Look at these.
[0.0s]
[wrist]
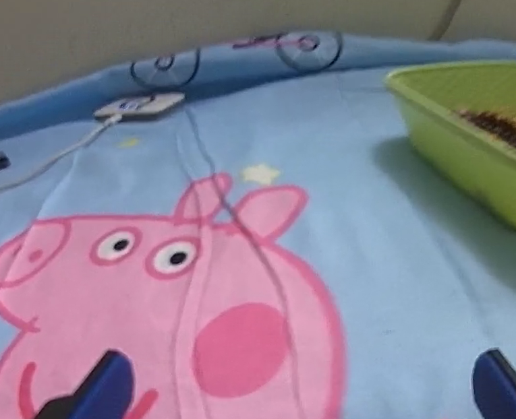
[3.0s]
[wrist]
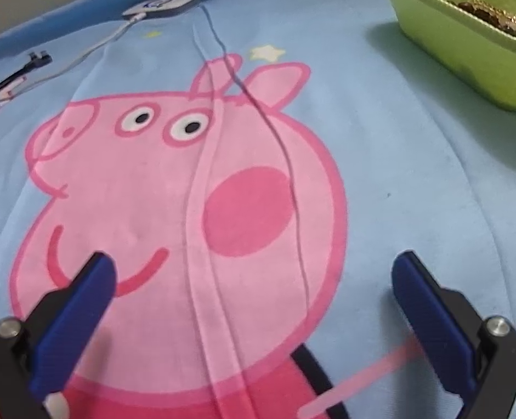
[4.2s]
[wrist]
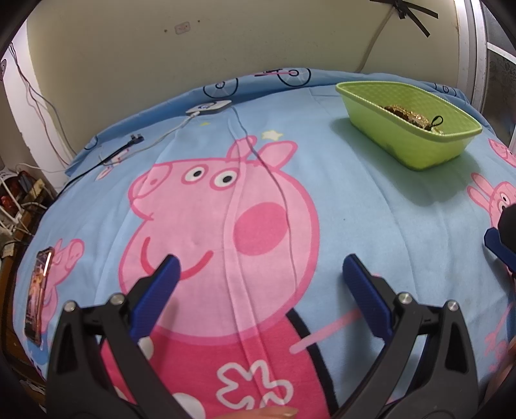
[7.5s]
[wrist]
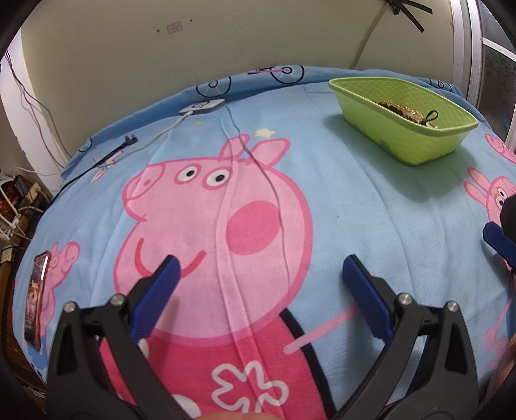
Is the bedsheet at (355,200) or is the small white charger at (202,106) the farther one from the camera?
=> the small white charger
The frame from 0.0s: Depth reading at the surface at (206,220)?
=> 24.7 centimetres
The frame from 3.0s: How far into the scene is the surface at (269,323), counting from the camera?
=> 12.0 centimetres
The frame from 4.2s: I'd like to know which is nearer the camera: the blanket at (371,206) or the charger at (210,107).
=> the blanket
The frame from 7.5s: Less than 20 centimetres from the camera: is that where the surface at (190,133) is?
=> no
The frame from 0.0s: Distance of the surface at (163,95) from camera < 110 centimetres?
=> yes
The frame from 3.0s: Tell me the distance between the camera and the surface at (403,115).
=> 16.9 centimetres
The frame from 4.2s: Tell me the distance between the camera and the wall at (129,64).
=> 30.6 centimetres
